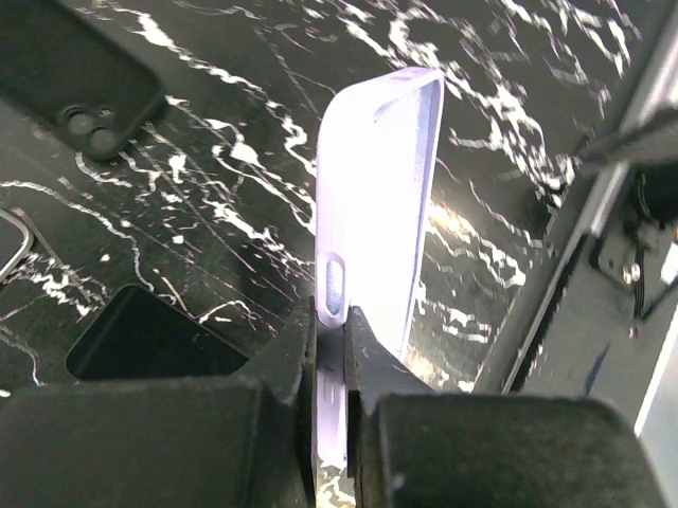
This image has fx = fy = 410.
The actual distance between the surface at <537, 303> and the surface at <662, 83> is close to twenty-eight centimetres.
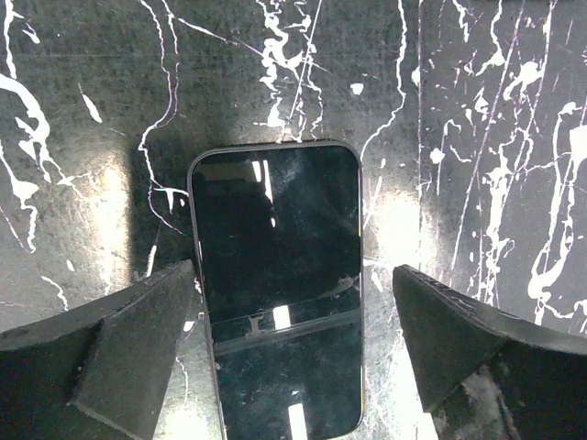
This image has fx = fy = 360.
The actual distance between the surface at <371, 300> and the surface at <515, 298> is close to nine centimetres.
